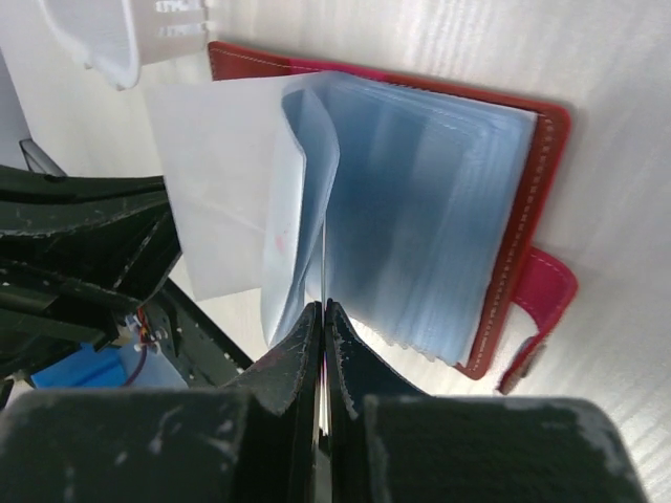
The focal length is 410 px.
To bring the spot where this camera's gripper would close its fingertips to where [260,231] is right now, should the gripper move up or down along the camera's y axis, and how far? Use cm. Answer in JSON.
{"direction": "up", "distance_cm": 3.0}

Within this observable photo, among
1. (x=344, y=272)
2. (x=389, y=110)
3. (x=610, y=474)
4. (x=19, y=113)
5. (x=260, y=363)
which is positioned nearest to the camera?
(x=610, y=474)

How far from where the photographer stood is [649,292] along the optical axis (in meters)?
0.109

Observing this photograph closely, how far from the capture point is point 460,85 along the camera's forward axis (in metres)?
0.122

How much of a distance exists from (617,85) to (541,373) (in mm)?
93

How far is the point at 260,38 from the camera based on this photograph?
17.2cm

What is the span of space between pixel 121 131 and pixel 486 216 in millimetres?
297

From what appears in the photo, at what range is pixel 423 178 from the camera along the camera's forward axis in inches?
5.55

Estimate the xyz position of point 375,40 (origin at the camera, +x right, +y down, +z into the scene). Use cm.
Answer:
(1.3, -7.1, 13.6)

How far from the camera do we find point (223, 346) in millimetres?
343

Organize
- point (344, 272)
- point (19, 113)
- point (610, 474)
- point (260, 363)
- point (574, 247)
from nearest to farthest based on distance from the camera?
point (610, 474), point (260, 363), point (574, 247), point (344, 272), point (19, 113)

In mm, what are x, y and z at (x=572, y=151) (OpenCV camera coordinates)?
(63, -28, 108)

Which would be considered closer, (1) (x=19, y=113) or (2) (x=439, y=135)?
(2) (x=439, y=135)

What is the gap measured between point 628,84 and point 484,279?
0.224 ft

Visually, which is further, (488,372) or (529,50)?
(488,372)

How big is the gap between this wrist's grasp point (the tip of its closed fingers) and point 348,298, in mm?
44

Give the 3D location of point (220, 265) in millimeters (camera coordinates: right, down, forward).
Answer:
(-48, 4, 173)

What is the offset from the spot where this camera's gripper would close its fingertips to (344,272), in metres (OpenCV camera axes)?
(0.008, -0.012, 0.038)

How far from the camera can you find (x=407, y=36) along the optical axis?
0.128 metres

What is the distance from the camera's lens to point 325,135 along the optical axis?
132mm

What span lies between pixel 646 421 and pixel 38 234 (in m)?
0.231

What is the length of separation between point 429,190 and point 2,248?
0.172 metres

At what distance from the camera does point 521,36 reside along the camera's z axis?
0.348 ft

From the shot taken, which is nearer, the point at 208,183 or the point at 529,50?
the point at 529,50

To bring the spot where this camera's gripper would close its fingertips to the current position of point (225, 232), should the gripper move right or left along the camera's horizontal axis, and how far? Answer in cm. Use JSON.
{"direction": "left", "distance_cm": 4.0}

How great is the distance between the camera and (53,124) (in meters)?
0.440

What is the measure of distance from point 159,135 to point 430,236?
97 millimetres
